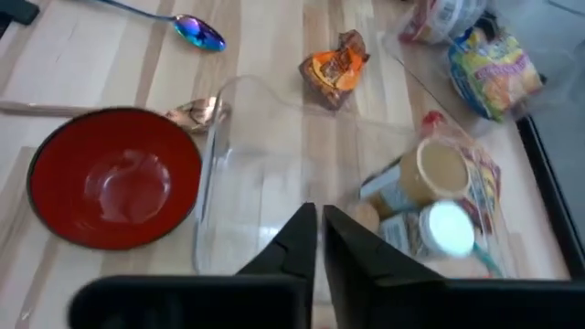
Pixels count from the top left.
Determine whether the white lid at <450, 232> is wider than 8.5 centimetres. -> No.
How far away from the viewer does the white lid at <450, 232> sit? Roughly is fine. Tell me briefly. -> The distance from the camera to the white lid at <450, 232> is 24 centimetres.
